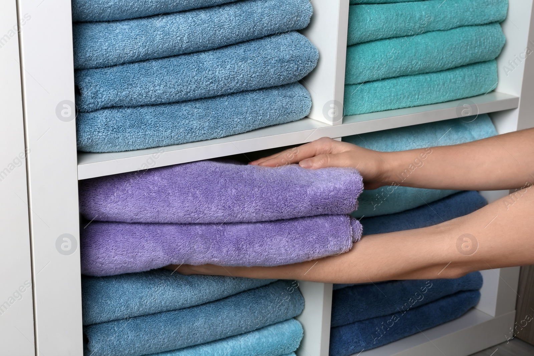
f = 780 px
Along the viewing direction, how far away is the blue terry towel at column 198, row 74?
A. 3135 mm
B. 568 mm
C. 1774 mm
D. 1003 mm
D
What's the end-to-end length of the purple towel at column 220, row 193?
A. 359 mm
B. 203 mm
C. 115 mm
A
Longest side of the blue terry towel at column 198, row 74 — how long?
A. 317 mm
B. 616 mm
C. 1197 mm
A
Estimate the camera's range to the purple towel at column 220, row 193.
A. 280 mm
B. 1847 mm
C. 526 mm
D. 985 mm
D
